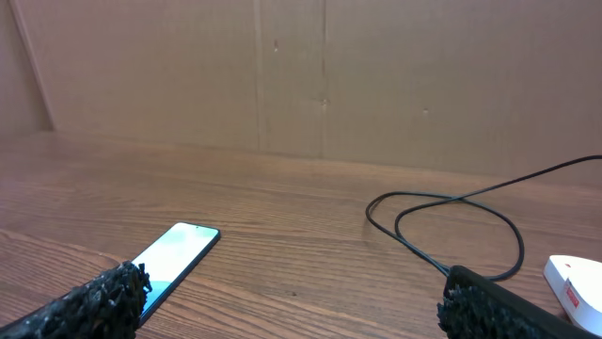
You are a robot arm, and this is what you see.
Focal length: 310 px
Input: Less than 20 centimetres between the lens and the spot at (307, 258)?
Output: No
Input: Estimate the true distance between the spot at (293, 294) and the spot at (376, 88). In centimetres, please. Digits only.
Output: 40.7
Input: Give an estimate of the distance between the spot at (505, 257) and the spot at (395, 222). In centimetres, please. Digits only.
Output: 13.5
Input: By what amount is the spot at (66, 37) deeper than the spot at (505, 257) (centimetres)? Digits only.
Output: 39.4
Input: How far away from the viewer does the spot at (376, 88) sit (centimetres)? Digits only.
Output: 57.4
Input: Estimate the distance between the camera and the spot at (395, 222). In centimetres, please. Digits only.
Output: 43.6
